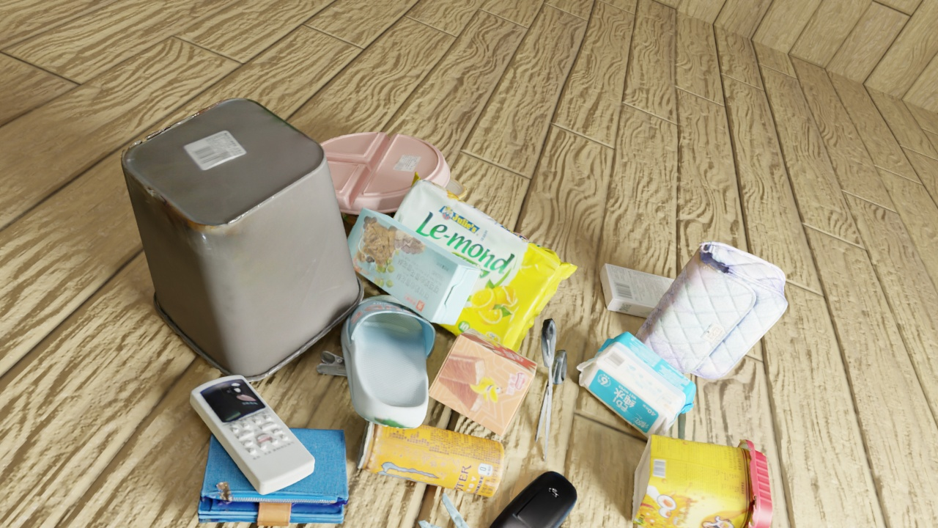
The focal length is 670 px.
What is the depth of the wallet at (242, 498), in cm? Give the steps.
Edges: (203, 478), (347, 478)
True size parallel to the image plane ≈ 13.9 cm
Size in the image = 347 − 203 = 144 px
Distance = focal length × true size / size in the image = 670 × 13.9 / 144 = 64.7 cm
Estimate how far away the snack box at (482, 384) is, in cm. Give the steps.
Edges: (444, 359), (522, 401)
True size parallel to the image plane ≈ 10.1 cm
Size in the image = √((522 − 444)² + (401 − 359)²) = 89 px
Distance = focal length × true size / size in the image = 670 × 10.1 / 89 = 76.0 cm
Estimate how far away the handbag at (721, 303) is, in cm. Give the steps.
Edges: (759, 257), (676, 369)
True size parallel to the image plane ≈ 18.9 cm
Size in the image = √((759 − 676)² + (369 − 257)²) = 139 px
Distance = focal length × true size / size in the image = 670 × 18.9 / 139 = 91.1 cm
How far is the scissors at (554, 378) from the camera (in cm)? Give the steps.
Edges: (553, 320), (544, 460)
True size parallel to the image plane ≈ 17.1 cm
Size in the image = √((553 − 544)² + (460 − 320)²) = 140 px
Distance = focal length × true size / size in the image = 670 × 17.1 / 140 = 81.8 cm
